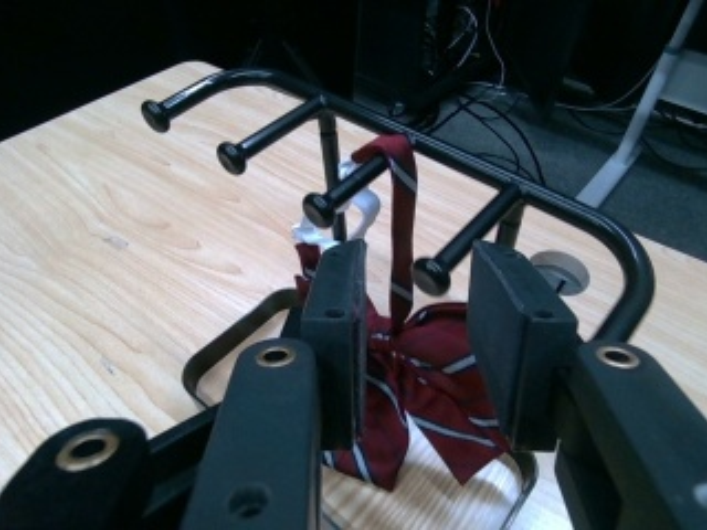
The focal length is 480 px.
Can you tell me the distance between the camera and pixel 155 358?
1.096ft

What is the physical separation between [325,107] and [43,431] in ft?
0.87

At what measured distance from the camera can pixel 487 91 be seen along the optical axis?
1.86m

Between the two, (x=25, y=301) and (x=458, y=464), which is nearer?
(x=458, y=464)

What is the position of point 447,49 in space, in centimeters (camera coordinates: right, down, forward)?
(34.6, -79.0, 173.9)

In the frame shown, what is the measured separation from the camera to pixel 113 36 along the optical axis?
1.08 m

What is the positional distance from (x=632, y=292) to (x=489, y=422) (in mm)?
132

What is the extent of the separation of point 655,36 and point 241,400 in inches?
75.77

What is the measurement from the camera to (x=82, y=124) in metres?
0.55

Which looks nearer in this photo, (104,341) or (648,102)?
(104,341)

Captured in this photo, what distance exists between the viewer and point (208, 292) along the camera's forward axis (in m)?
0.37

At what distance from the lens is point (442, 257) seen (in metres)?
0.13

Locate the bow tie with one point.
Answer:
[431,387]

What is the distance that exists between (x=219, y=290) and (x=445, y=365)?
8.59 inches

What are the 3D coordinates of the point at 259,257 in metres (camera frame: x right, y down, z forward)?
(-0.076, -0.006, 0.399)

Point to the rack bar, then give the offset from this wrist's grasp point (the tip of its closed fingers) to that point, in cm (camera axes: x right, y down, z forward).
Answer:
(575, 208), offset (5.5, -2.6, 3.4)

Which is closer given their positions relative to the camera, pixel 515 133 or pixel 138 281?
pixel 138 281

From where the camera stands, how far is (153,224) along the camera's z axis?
43.0 cm

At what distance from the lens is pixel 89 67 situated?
3.471ft
